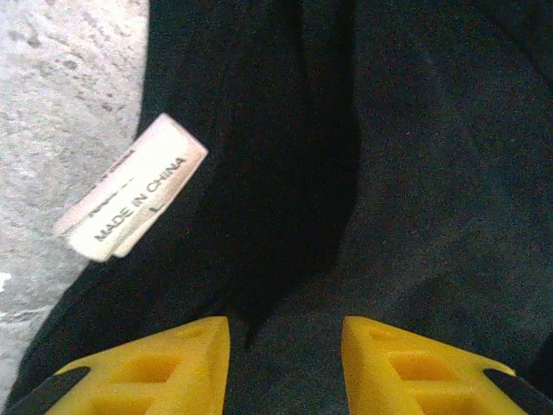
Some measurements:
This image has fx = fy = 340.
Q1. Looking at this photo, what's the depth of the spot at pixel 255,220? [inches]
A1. 5 inches

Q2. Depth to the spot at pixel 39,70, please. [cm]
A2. 8 centimetres

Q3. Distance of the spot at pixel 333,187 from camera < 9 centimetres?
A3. no

